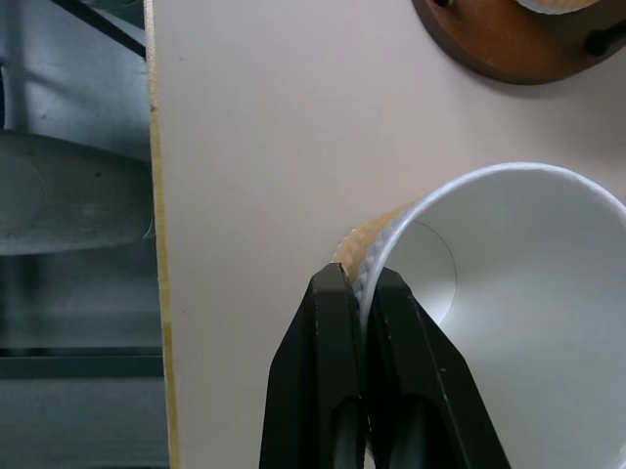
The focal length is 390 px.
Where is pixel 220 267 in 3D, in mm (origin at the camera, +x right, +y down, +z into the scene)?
(-40, 15, 176)

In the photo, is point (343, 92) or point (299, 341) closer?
point (299, 341)

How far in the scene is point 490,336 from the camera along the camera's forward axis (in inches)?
5.03

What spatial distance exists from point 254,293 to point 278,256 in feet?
0.067

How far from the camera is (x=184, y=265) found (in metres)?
0.175

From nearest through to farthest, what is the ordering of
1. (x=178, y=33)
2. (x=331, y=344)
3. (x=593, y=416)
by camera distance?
(x=331, y=344) < (x=593, y=416) < (x=178, y=33)

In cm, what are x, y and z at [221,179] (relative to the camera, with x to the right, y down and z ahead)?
(-3.8, -2.5, 17.2)

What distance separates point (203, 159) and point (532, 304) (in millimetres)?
137

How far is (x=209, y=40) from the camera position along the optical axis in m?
0.165

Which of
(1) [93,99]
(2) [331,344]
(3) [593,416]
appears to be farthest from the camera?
(1) [93,99]

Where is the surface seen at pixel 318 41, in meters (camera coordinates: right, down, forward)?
(0.004, -0.085, 0.168)

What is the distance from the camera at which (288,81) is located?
0.170 meters

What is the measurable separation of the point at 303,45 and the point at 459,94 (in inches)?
2.87

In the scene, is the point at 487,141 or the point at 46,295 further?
the point at 46,295

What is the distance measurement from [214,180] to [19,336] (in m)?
0.986

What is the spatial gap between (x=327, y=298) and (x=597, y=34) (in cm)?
18.1

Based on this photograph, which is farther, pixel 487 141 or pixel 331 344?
pixel 487 141

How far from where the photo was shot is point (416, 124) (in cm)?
17.4

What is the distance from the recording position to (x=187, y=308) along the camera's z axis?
177 millimetres

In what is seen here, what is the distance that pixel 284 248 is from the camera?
17.6cm

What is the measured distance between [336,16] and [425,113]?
0.058 meters

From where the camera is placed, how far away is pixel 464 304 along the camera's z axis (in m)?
0.146

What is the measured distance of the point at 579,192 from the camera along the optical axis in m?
0.073
